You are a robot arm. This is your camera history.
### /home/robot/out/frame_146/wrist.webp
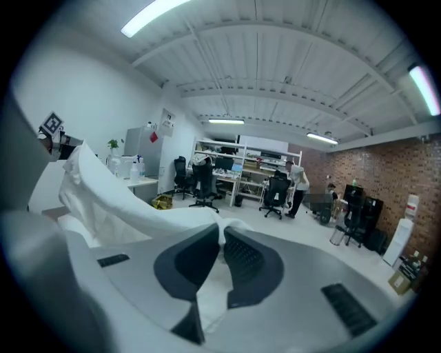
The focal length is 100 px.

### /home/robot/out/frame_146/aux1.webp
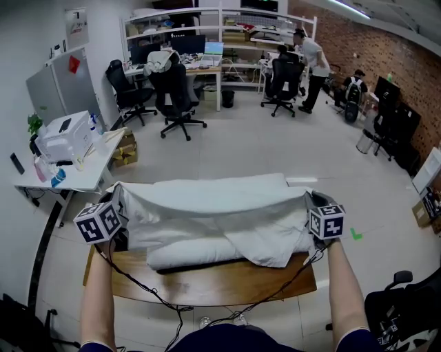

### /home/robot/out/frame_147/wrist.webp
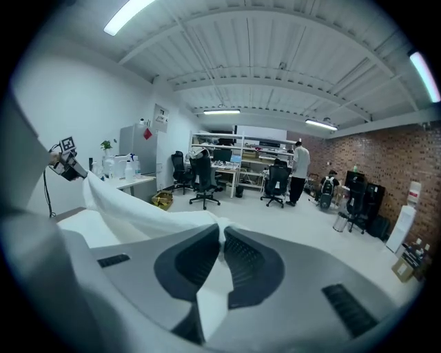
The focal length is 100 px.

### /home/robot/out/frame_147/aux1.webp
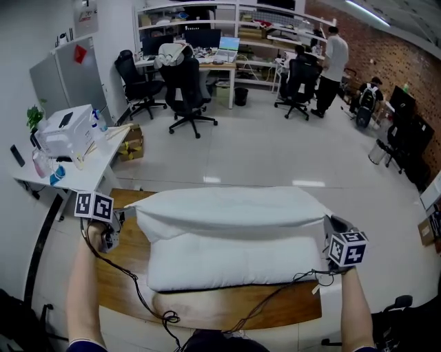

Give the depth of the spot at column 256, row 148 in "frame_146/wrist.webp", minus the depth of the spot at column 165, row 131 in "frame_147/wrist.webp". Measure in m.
1.24 m

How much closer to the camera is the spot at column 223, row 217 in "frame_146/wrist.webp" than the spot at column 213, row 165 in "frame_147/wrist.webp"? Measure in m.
0.85 m

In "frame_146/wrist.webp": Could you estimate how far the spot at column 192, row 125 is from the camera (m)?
3.49 m

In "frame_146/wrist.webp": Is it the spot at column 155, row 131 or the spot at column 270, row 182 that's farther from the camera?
The spot at column 270, row 182

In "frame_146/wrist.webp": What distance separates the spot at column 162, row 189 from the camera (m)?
2.43 m

